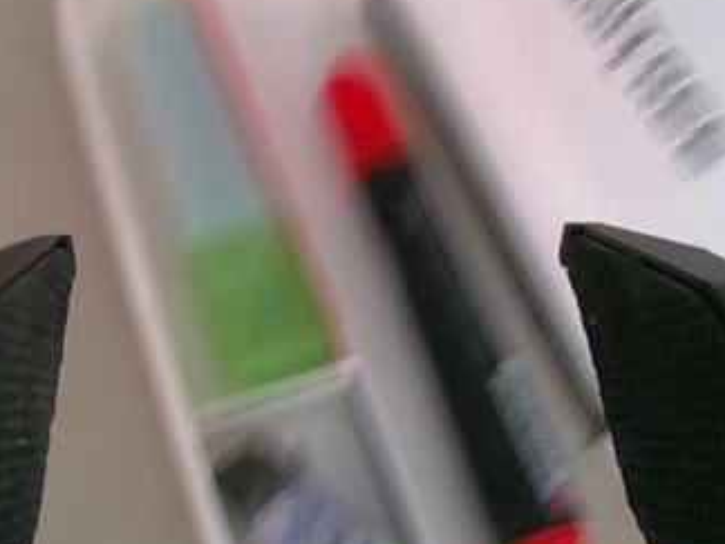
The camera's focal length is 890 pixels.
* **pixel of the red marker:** (439, 289)
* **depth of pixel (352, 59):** 24.3 cm
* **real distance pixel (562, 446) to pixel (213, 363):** 8.0 cm
